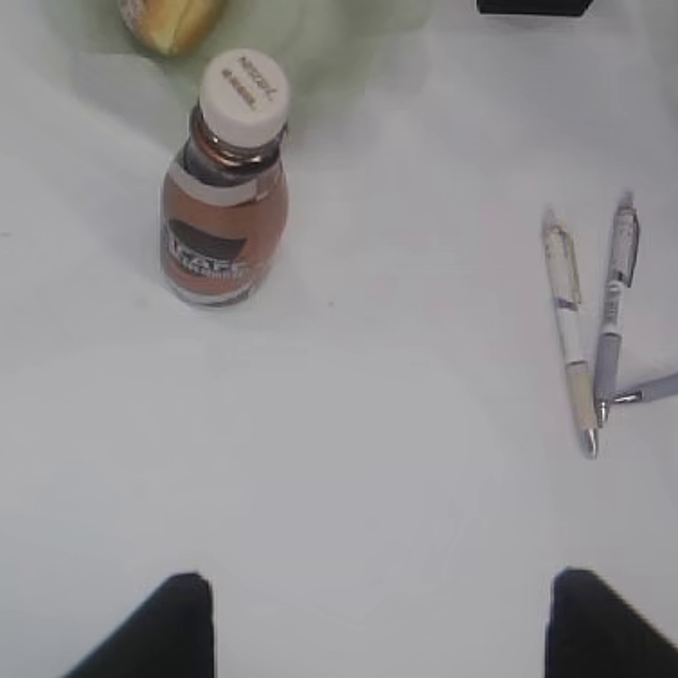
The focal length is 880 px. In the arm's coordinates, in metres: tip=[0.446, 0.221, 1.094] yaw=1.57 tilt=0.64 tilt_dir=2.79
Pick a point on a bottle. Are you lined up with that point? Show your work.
Bottle: pixel (223, 196)
Where the gripper would land if it went straight down: (204, 617)
Error right in the picture ≈ -0.008 m (as if seen from straight overhead; perspective puts the point's pixel right of the landing spot)
Error up in the picture ≈ 0.169 m
Picture right, in the arm's axes = (cos(yaw), sin(yaw)) = (cos(1.57), sin(1.57)) = (0.001, 1.000)
Picture up, in the arm's axes = (-sin(yaw), cos(yaw)) = (-1.000, 0.001)
Move = error right × picture right + error up × picture up = -0.008 × (0.001, 1.000) + 0.169 × (-1.000, 0.001) = (-0.169, -0.008) m
Goal = tip + move = (0.446, 0.221) + (-0.169, -0.008) = (0.277, 0.213) m
Distance to move = √((-0.169)² + (-0.008)²) = 0.169 m
Lined up (within 0.02 m)? 0.169 ≥ 0.02, so no
